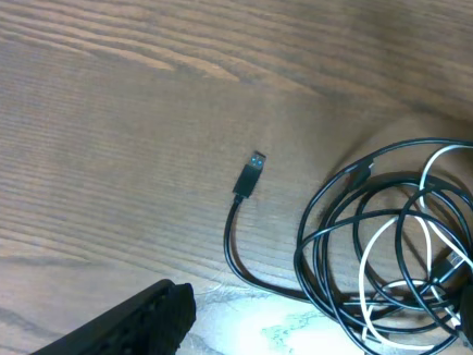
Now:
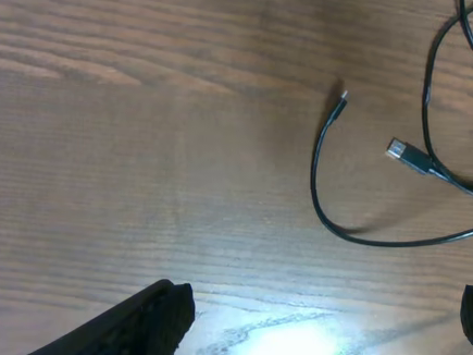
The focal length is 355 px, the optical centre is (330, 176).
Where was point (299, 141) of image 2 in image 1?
[375, 144]
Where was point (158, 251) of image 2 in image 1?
[237, 231]
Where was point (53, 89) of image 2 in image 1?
[167, 80]
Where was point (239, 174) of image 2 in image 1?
[317, 170]
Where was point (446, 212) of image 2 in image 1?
out of view
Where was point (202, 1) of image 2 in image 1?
[300, 12]
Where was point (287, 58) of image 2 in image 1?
[371, 67]
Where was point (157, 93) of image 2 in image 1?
[252, 89]
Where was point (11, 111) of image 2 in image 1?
[131, 96]
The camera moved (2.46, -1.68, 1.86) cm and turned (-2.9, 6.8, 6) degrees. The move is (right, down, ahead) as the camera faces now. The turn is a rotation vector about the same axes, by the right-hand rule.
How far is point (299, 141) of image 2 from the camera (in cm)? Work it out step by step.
In image 1: (375, 144)
Lens distortion: small
With the camera's turn undone = (375, 144) rotated by (2.9, -6.8, -6) degrees = (328, 124)
Shift in x = 328 - 299 = 29 px
Pixels from centre = 328 - 330 = -2 px
Depth = (focal length · move right - pixels from centre · move ahead) / shift = (355 · 2.46 - (-2) · 1.86) / 29 = (873.3 - (-3.72)) / 29 = 877.02 / 29 = 30.2 cm
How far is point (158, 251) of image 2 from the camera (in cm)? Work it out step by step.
In image 1: (237, 231)
Lens distortion: small
With the camera's turn undone = (237, 231) rotated by (2.9, -6.8, -6) degrees = (197, 226)
Shift in x = 197 - 158 = 39 px
Pixels from centre = 197 - 330 = -133 px
Depth = (focal length · move right - pixels from centre · move ahead) / shift = (355 · 2.46 - (-133) · 1.86) / 39 = (873.3 - (-247.38)) / 39 = 1120.68 / 39 = 28.7 cm
